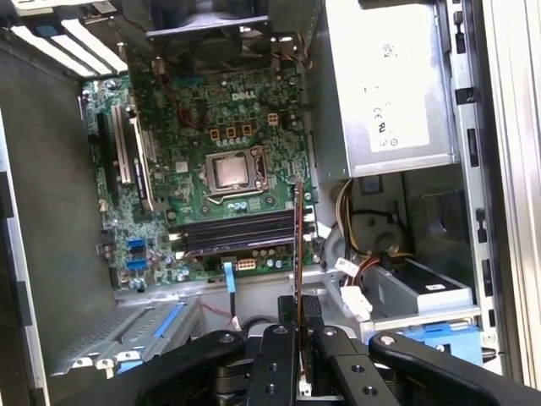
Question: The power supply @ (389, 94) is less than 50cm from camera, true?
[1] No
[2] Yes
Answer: [2]

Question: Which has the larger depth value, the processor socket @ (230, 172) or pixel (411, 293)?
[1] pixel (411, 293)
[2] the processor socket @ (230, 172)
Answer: [2]

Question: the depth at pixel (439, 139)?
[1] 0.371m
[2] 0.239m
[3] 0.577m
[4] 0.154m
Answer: [2]

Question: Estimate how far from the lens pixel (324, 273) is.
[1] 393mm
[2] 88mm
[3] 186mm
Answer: [1]

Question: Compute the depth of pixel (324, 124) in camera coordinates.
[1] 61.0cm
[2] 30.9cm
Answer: [2]

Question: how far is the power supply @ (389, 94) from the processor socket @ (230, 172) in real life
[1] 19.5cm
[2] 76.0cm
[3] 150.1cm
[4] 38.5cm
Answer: [1]

